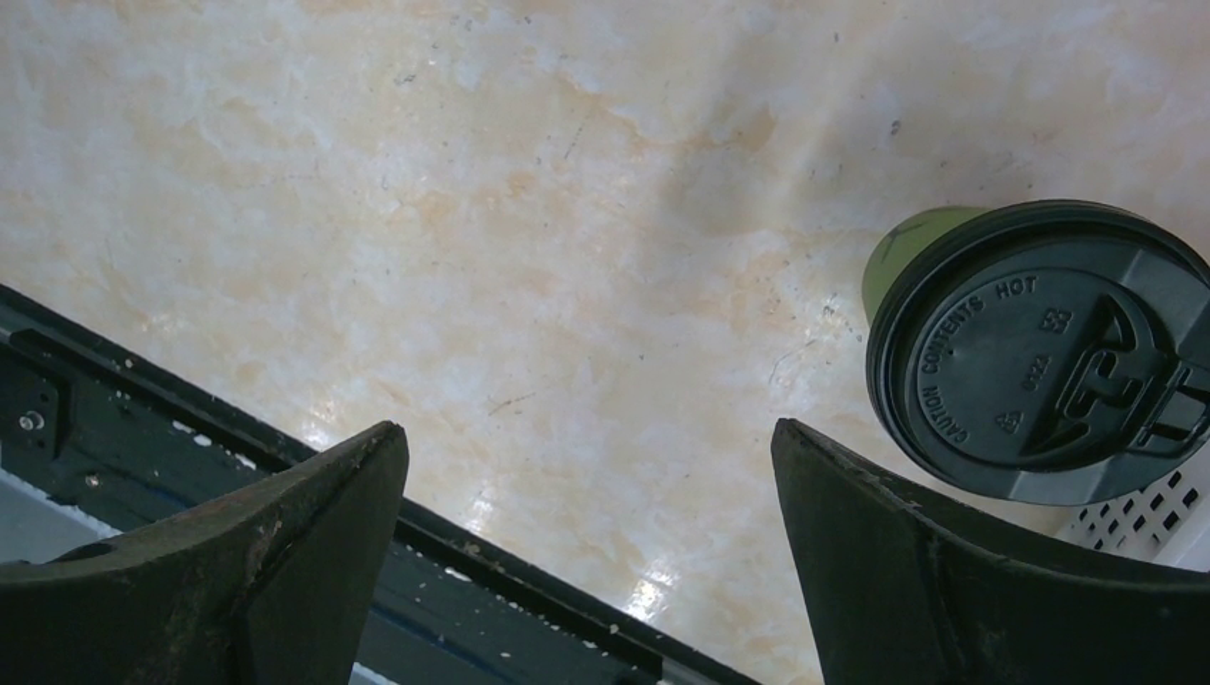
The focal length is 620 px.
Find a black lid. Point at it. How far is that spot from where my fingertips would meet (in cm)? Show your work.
Where the fingertips would meet: pixel (589, 432), depth ≈ 14.9 cm
Black lid: pixel (1039, 356), depth ≈ 16.8 cm
Ahead = object depth − fingertip depth = 16.8 − 14.9 = 1.9 cm
Right of the fingertips ≈ 12.3 cm
Down from the fingertips ≈ -1.8 cm
Distance = √(ahead² + right² + down²) = √(1.9² + 12.3² + (-1.8)²) = 12.6 cm
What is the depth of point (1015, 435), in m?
0.176
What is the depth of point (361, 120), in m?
0.306
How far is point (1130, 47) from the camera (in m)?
0.233
